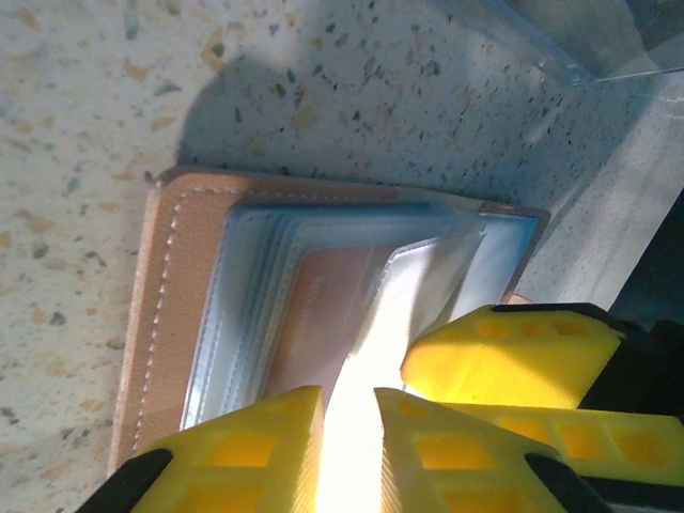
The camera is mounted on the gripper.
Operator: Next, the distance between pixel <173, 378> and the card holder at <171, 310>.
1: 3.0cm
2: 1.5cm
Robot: 2: 1.5cm
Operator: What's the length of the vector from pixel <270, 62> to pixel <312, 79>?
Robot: 0.9cm
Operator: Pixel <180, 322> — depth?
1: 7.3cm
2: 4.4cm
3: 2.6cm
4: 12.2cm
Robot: 1: 7.3cm
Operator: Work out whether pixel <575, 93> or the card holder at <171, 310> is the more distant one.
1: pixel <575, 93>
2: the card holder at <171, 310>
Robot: 1: pixel <575, 93>
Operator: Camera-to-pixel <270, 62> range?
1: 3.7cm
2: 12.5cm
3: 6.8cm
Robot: 3: 6.8cm
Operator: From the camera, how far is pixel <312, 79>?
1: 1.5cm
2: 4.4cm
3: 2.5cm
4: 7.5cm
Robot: 4: 7.5cm
